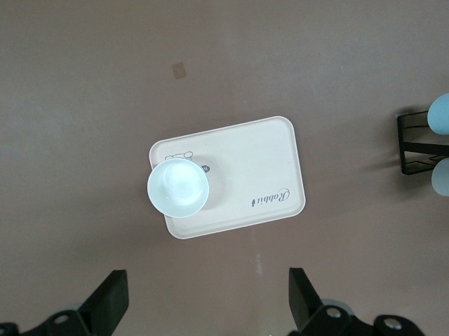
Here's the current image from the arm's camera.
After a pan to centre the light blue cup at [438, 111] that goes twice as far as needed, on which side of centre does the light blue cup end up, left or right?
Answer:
left
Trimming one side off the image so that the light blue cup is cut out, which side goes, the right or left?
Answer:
right
